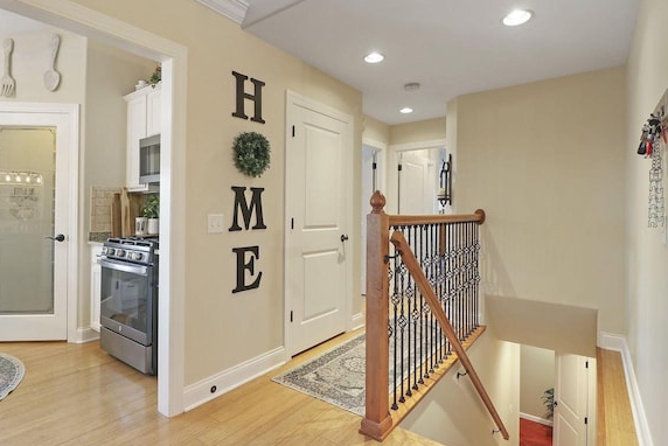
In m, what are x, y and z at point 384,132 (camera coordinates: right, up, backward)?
(0.70, 1.26, -5.24)

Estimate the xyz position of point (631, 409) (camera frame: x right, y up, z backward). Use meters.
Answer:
(1.64, -1.03, -2.18)

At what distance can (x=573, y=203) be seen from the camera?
11.2 ft

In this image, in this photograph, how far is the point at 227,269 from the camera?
2503 mm

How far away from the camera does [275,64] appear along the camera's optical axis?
285cm

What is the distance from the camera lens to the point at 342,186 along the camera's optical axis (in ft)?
11.9

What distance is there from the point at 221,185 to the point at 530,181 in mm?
2839

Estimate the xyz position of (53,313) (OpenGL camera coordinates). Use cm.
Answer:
(-259, -83, -341)

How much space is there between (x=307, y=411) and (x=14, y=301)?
119 inches

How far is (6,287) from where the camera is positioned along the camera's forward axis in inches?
134

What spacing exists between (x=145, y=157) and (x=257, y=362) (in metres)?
2.08

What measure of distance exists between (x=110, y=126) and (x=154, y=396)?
2.59 metres

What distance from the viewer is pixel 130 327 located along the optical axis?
9.11 ft

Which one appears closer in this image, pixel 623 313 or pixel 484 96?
pixel 623 313

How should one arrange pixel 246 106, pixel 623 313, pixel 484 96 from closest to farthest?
1. pixel 246 106
2. pixel 623 313
3. pixel 484 96

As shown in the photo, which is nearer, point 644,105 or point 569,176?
point 644,105

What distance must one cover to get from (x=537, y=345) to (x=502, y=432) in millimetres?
901

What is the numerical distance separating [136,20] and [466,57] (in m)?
2.39

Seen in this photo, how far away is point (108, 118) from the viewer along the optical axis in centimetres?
359

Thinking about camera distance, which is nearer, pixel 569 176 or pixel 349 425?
pixel 349 425

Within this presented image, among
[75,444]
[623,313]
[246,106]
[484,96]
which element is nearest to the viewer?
[75,444]

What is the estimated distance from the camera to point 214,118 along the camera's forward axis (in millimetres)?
2390

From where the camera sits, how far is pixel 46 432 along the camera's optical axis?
2.01m
